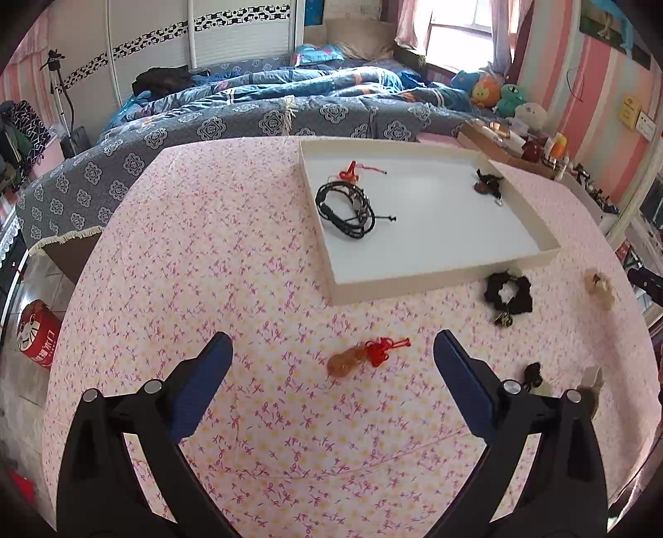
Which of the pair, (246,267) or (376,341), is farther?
(246,267)

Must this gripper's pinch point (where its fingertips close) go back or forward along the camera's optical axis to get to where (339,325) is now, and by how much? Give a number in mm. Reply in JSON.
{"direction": "forward", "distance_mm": 73}

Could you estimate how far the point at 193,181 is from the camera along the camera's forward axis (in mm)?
315

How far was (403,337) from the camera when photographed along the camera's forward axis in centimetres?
20.1

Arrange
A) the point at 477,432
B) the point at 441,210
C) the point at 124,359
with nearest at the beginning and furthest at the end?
the point at 477,432
the point at 124,359
the point at 441,210

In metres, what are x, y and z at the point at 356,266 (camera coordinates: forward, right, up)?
(0.240, 0.024, -0.003)

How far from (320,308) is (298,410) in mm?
87

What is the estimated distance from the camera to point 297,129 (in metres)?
0.641

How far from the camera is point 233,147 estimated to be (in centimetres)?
37.6

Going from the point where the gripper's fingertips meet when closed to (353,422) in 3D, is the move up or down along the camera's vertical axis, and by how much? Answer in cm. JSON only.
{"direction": "down", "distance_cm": 7.8}

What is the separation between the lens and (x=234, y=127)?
0.591m

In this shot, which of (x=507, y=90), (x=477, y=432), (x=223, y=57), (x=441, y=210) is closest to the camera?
(x=477, y=432)

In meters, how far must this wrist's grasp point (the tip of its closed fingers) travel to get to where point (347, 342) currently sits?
0.071

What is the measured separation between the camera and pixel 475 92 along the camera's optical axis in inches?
40.01

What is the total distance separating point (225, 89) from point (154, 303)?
1.416 m

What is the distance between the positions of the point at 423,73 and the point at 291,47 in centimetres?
124.1

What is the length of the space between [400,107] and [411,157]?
0.438 meters

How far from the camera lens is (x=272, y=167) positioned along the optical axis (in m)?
0.339

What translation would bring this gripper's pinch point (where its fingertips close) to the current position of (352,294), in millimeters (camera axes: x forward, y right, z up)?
(73, 17, 10)

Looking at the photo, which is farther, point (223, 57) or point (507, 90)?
point (223, 57)

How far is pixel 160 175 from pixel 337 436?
0.420 meters

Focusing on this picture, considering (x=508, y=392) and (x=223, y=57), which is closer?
(x=508, y=392)

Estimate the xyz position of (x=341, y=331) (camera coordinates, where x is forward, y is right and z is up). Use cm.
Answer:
(20.0, 0.8, -5.4)

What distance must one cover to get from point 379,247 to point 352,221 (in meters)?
0.044

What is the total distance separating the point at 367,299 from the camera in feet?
0.708

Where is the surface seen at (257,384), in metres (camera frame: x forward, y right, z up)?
(0.168, -0.054, -0.088)

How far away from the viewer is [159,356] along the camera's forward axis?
168 mm
